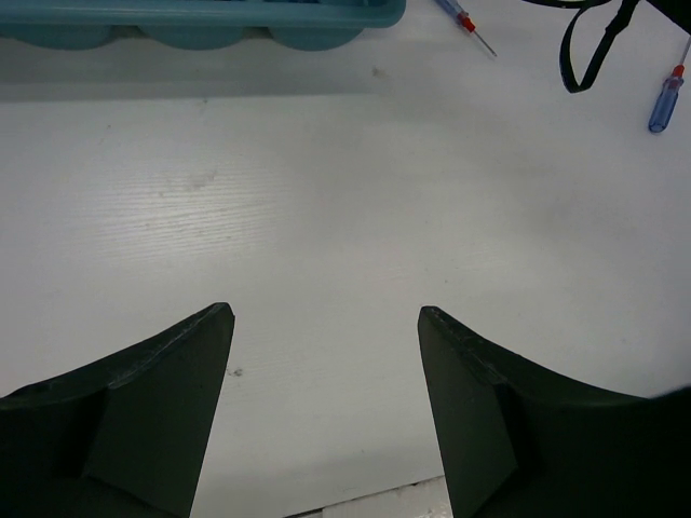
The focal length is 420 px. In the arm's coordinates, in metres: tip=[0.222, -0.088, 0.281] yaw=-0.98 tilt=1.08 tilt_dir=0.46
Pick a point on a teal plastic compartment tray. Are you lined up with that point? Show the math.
Teal plastic compartment tray: pixel (56, 24)
Spot straight below the gripper: (273, 333)
Offset right in the image ~ -0.186 m
Offset up in the image ~ 0.240 m
Image right, in the arm's axes = (cos(yaw), sin(yaw)) = (cos(-0.98), sin(-0.98)) = (0.557, -0.830)
Image up, in the arm's axes = (-sin(yaw), cos(yaw)) = (0.830, 0.557)
Move = offset right * image right + offset up * image up = -0.186 * (0.557, -0.830) + 0.240 * (0.830, 0.557) = (0.096, 0.288) m
Target = tip + move = (0.222, -0.088) + (0.096, 0.288) = (0.318, 0.200) m
Distance to move = sqrt(0.096**2 + 0.288**2) = 0.304 m
Lined up (within 0.02 m)? 0.304 >= 0.02, so no
